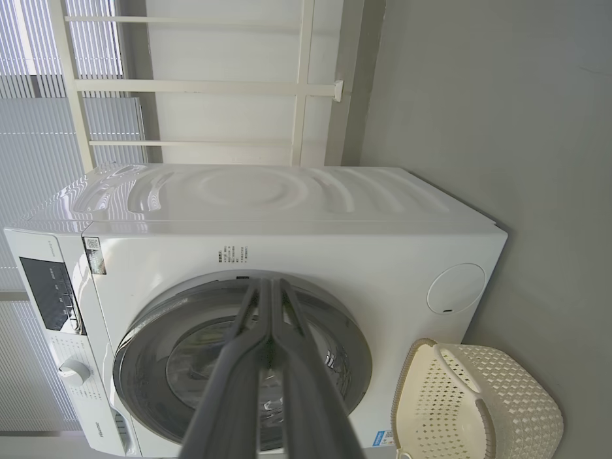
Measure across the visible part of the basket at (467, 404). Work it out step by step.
Actual span ≈ 26.4 cm
Edges: (393, 404), (556, 404)
Span in pixels = 556 − 393 = 163 px
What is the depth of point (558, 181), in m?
0.420
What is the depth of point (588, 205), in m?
0.380
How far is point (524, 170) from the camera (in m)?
0.474
